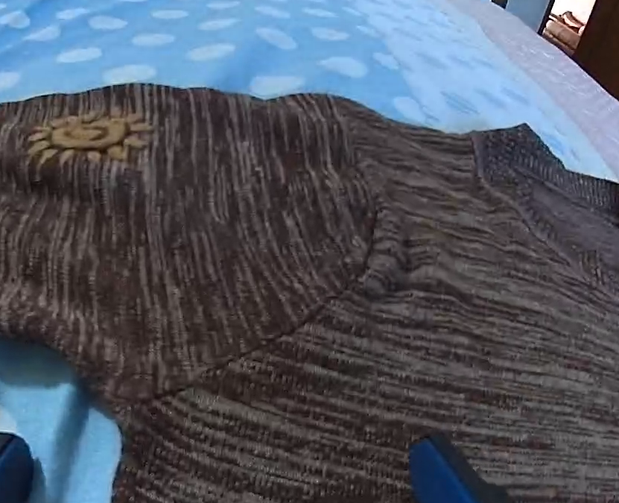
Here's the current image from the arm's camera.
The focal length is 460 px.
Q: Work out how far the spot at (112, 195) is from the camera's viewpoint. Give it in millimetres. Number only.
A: 156
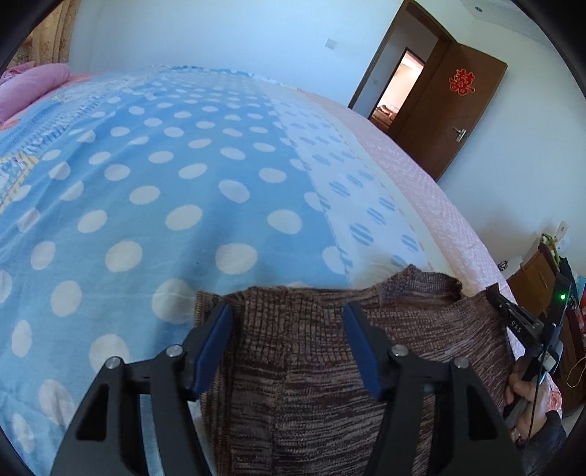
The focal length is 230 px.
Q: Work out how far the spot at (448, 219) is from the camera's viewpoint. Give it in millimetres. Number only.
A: 427
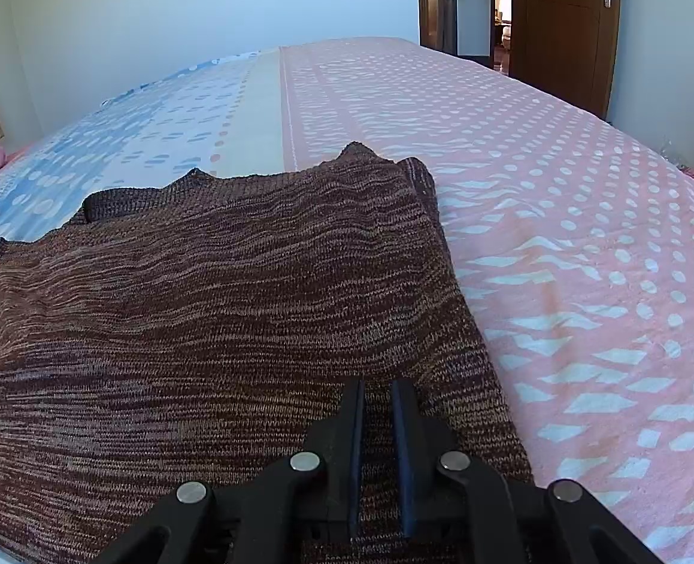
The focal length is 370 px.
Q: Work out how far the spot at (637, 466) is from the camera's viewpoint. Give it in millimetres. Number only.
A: 88
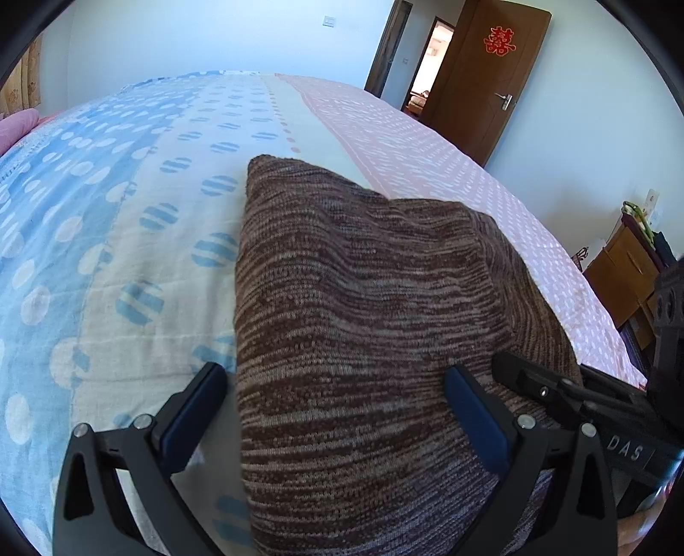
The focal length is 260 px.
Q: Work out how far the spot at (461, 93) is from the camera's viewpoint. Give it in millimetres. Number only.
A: 1697
